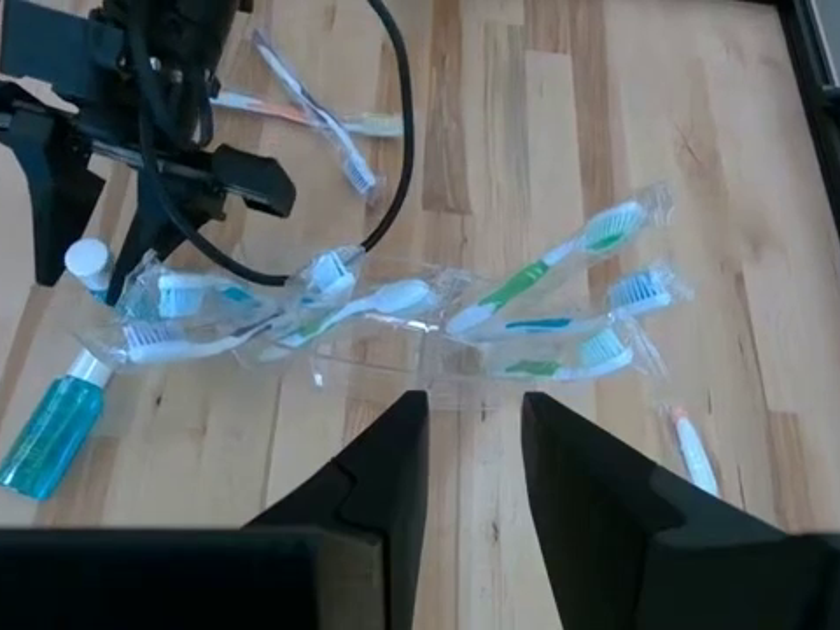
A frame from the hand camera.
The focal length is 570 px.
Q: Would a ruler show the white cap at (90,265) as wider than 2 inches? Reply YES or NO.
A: NO
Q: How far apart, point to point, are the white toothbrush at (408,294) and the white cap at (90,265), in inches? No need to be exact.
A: 7 inches
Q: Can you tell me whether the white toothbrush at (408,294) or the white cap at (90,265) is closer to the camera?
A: the white toothbrush
